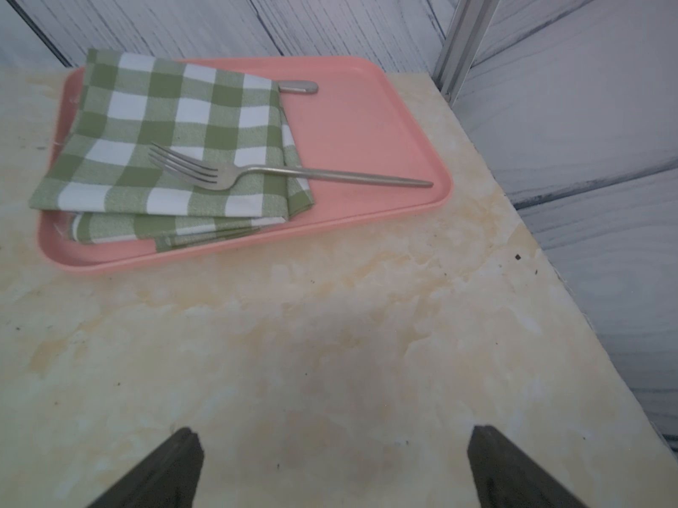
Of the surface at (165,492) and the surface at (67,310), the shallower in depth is the surface at (165,492).
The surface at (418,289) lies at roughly 209 millimeters from the camera.
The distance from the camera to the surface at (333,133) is 266 millimeters.
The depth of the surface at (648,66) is 232 millimeters.
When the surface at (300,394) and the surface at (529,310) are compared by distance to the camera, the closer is the surface at (300,394).
